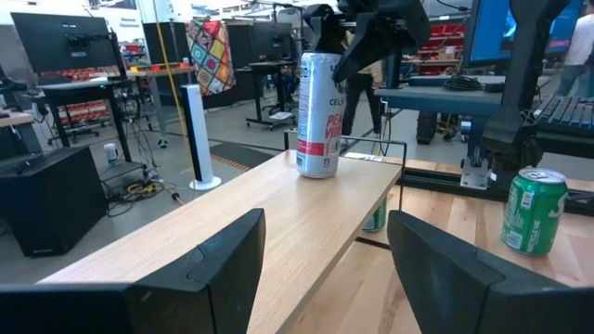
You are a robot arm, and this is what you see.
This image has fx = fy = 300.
Q: If the hand keeps moving straight where it points, how far until the fingertips are level with the white can at (317, 114)? No need to be exact.
A: Approximately 0.26 metres.
